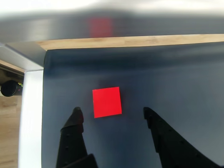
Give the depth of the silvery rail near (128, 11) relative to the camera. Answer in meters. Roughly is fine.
Looks like 0.07 m.
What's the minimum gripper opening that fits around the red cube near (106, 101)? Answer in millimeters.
Something like 30 mm.
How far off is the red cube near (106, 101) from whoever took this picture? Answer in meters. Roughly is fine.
0.11 m.
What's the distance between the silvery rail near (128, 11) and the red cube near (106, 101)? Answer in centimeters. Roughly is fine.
~9 cm
